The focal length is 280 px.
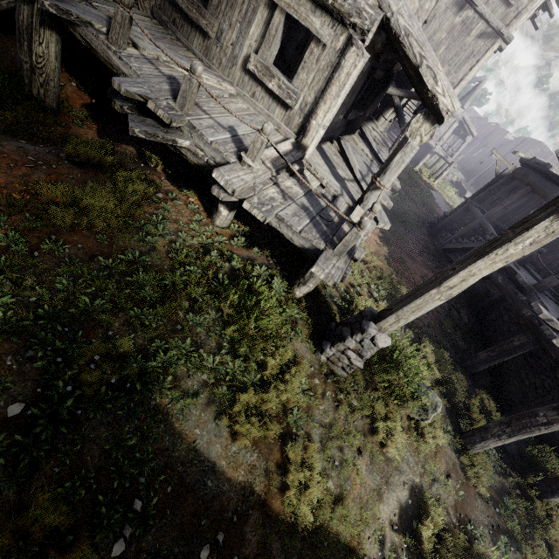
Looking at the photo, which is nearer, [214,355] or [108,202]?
[214,355]

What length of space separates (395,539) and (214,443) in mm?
3636

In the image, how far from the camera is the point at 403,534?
183 inches

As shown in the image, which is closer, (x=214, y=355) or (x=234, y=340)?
(x=214, y=355)

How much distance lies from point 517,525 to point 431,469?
2.38m

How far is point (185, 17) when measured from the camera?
6.25 meters

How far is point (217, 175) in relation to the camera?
14.6 feet

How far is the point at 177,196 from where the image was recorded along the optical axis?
5828 mm

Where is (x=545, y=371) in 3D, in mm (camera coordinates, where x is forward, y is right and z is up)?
(8508, 8096, -2805)

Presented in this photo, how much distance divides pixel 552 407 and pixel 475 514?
2.69 metres

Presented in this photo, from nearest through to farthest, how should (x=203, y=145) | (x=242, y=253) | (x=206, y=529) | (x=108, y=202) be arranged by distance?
1. (x=206, y=529)
2. (x=108, y=202)
3. (x=203, y=145)
4. (x=242, y=253)

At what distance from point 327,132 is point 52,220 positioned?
6.97 meters

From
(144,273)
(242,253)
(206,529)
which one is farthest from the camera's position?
(242,253)

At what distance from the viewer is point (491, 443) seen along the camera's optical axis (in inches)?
248

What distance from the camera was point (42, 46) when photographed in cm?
531

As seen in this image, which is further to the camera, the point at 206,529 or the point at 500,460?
the point at 500,460

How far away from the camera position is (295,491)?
3.72 m

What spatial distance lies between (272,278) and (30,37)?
6435 mm

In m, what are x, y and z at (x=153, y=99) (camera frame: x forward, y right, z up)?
(4.65, -2.10, 3.00)

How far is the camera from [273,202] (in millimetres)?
5121

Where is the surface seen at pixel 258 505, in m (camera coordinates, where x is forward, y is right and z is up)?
(3.47, -0.26, -2.81)

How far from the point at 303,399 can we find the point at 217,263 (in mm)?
2776

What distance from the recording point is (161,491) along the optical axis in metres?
2.96
